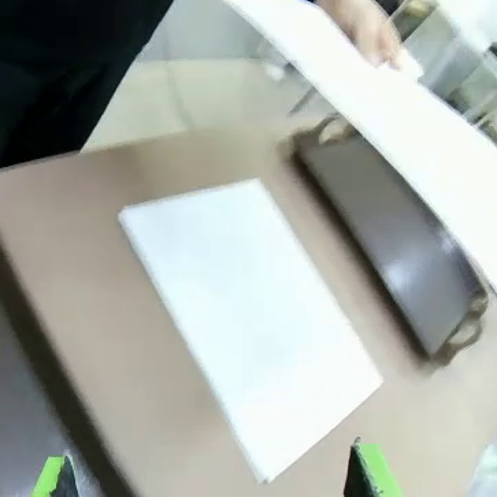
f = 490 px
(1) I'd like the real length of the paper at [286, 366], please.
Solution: It measures roughly 0.301m.
